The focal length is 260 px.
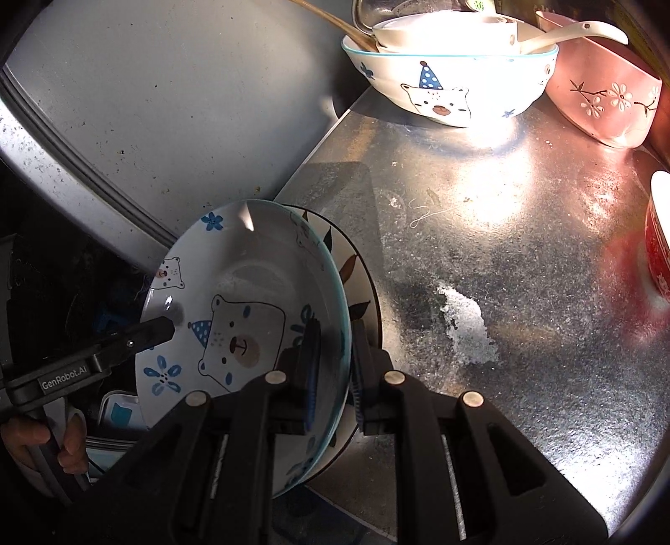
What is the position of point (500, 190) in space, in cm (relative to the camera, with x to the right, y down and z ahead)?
(12.2, -5.4, 15.0)

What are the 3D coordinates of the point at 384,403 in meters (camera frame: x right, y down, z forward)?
(0.016, 0.042, 0.070)

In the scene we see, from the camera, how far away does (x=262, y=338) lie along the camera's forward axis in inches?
5.76

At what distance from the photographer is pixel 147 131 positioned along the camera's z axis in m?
0.154

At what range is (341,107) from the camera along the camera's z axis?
1.048ft

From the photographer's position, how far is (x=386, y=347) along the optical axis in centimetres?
13.9

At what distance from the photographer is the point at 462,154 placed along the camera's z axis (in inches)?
6.92

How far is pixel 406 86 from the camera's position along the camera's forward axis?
0.462 feet

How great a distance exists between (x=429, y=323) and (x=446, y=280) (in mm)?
28

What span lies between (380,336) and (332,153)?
0.185 metres

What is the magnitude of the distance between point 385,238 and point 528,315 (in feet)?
0.346

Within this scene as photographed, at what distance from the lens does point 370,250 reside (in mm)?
170

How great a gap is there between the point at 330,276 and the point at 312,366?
3.8cm

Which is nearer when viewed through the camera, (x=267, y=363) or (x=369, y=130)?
(x=267, y=363)

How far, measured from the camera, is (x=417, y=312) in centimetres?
14.0

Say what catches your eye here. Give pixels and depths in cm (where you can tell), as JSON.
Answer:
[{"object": "leaf plate", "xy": [356, 289], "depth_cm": 12.4}, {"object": "pink flowered bowl", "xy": [603, 101]}, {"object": "bear bowl", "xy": [448, 80], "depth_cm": 11.7}, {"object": "metal counter", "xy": [524, 252], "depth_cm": 12.7}, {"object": "bear plate", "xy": [251, 277], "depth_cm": 16.4}]

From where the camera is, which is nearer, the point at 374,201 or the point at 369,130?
the point at 374,201

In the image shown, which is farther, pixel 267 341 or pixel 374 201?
pixel 374 201
